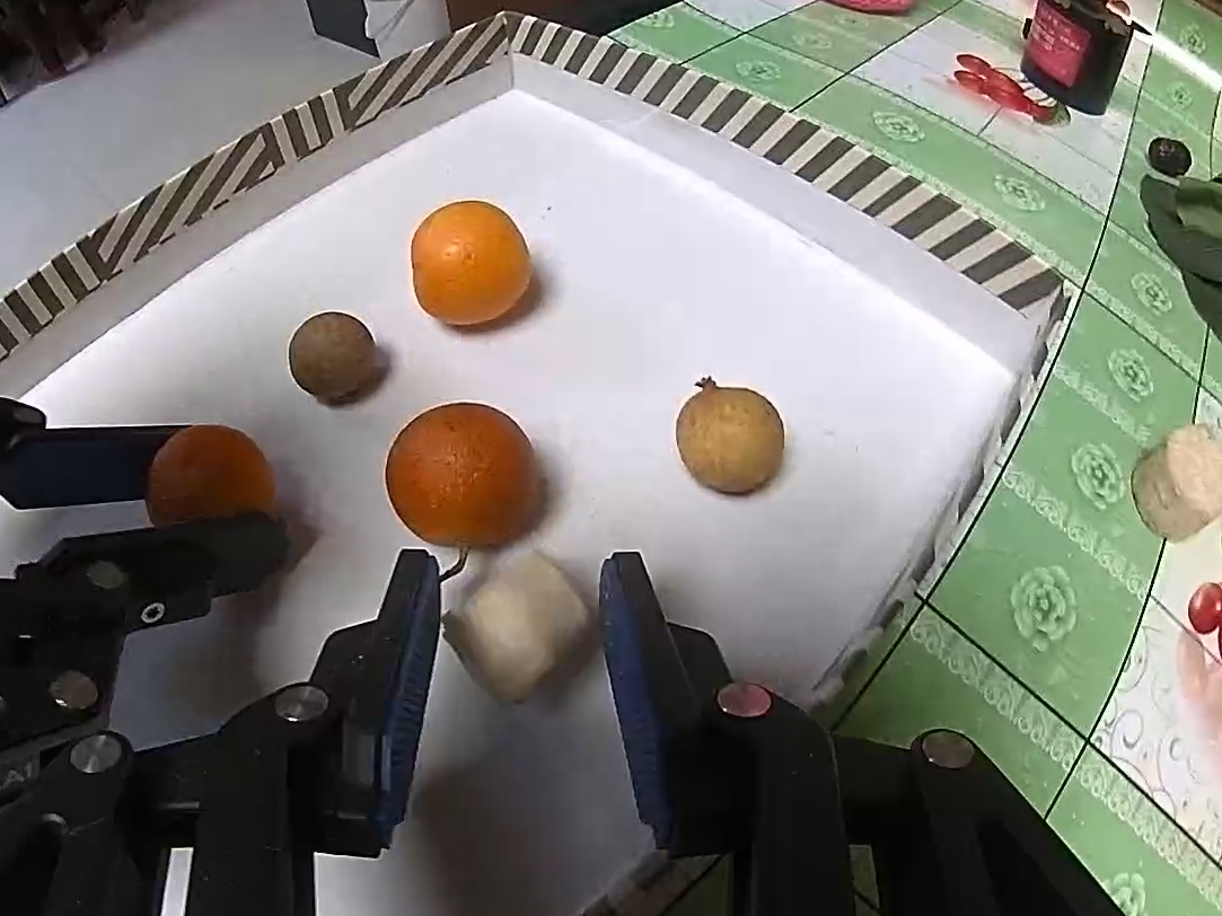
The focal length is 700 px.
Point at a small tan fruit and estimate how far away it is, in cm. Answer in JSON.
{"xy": [730, 433], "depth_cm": 13.9}
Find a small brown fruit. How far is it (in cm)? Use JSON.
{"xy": [328, 352], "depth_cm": 17.1}
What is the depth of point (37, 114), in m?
2.258
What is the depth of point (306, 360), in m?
0.172
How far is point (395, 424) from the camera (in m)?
0.174
